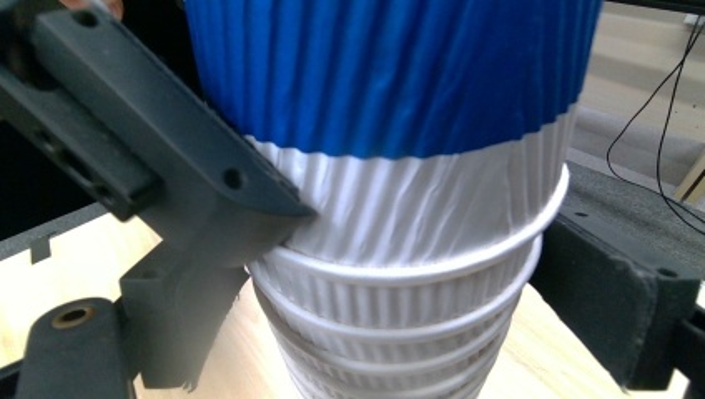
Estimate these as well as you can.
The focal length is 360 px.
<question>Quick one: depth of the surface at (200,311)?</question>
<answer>3 inches.</answer>
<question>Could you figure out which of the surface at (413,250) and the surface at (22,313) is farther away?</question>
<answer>The surface at (22,313).</answer>
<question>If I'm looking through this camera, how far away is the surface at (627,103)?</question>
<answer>53 inches.</answer>
